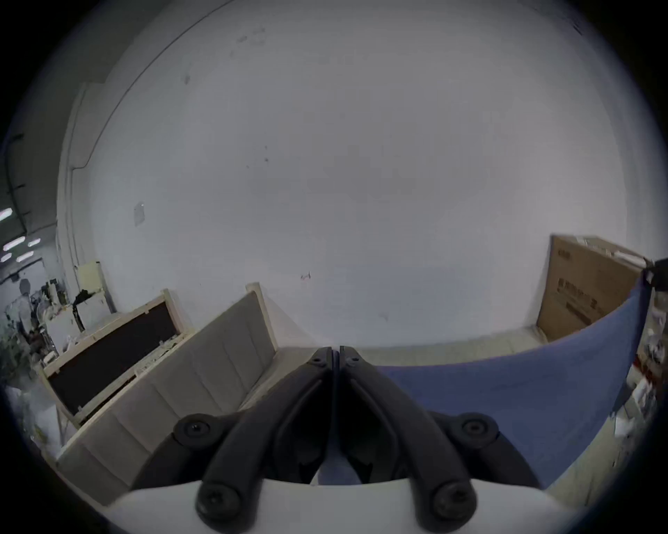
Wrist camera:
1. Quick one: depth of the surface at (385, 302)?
842 millimetres
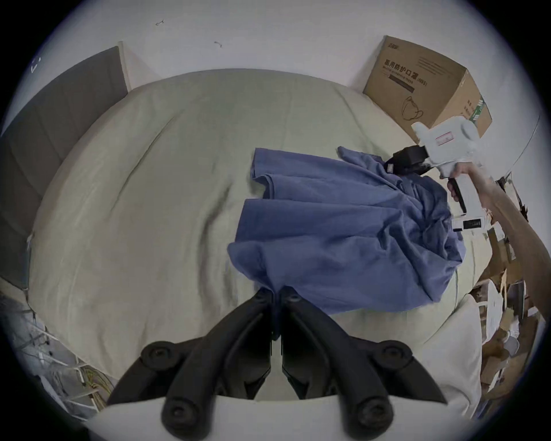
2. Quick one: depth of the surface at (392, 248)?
184 millimetres
